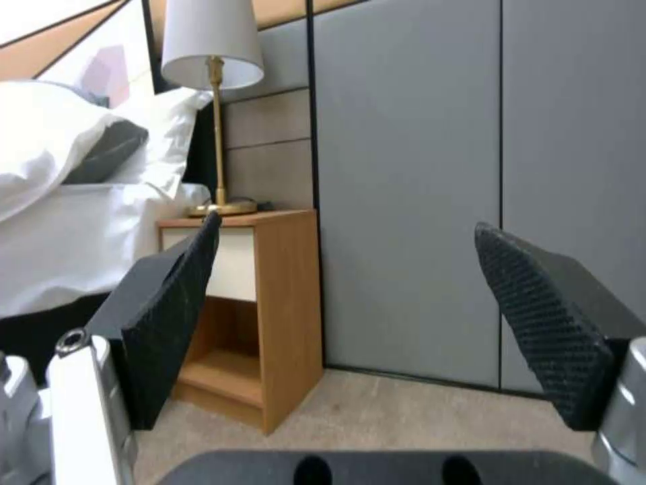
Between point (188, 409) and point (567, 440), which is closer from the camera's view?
point (567, 440)

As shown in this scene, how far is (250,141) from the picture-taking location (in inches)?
45.59

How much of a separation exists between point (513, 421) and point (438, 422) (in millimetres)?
184

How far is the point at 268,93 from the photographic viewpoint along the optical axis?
111.6 centimetres

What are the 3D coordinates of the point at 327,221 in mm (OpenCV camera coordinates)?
(12, -55, 1089)

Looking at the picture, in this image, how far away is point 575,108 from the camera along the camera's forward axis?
2.640ft

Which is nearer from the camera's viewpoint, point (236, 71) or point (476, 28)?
point (476, 28)

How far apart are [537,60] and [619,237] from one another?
38.2 cm

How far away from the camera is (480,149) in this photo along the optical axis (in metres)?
0.90

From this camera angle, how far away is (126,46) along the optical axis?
48.80 inches

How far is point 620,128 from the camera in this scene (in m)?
0.77

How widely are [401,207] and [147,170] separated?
30.29 inches

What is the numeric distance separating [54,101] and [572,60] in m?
1.27

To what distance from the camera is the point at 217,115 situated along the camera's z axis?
3.336ft

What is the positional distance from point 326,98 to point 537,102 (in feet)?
1.92

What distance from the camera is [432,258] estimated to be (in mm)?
973

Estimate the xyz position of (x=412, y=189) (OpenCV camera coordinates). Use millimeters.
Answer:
(265, -122, 977)

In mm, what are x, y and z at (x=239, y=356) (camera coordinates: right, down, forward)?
(-277, 274, 1081)

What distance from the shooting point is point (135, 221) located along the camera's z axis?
0.88 metres

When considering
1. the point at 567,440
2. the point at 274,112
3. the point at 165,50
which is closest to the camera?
the point at 567,440

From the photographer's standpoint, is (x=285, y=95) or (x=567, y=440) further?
(x=285, y=95)

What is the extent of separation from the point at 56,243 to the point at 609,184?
4.224 feet

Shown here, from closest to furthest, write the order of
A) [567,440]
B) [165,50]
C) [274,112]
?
[567,440]
[165,50]
[274,112]
